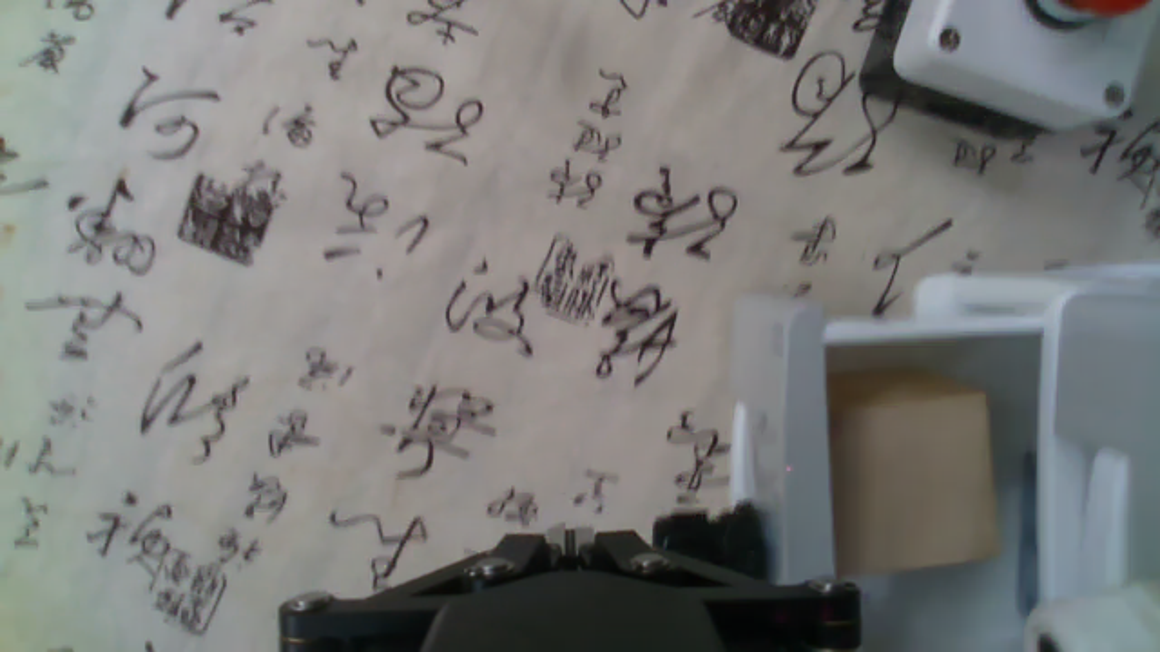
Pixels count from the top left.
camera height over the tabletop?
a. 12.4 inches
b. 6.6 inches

a.

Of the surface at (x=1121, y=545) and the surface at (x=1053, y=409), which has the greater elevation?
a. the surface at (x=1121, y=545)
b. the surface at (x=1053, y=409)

a.

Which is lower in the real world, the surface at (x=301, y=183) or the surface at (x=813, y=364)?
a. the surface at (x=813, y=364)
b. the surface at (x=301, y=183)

b.

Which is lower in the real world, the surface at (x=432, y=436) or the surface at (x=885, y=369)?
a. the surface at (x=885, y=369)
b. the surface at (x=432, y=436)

b.

